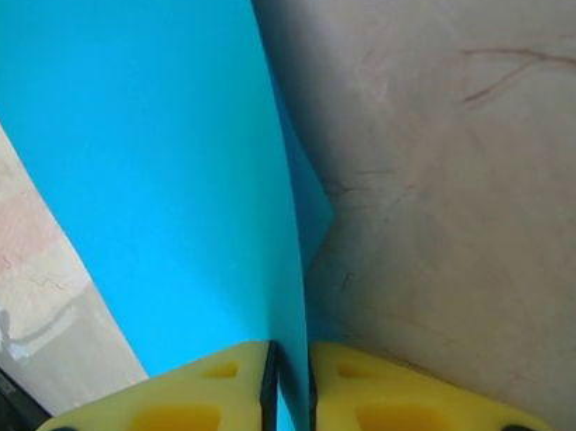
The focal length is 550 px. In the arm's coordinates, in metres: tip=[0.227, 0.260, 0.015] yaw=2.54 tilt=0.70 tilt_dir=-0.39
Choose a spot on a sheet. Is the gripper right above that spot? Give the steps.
Sheet: at (104, 61)
Spot straight below the gripper: (287, 368)
Error right in the image ≈ -0.044 m
Error up in the image ≈ 0.043 m
Image right, in the arm's axes = (cos(yaw), sin(yaw)) = (cos(2.54), sin(2.54)) = (-0.824, 0.566)
Image up, in the arm's axes = (-sin(yaw), cos(yaw)) = (-0.566, -0.824)
Move = error right * image right + error up * image up = -0.044 * (-0.824, 0.566) + 0.043 * (-0.566, -0.824) = (0.012, -0.060) m
New position = tip + move = (0.227, 0.260) + (0.012, -0.060) = (0.239, 0.200) m
Distance to move = sqrt(0.012^2 + (-0.060)^2) = 0.061 m
Lined up (within 0.02 m)? 0.061 >= 0.02, so no
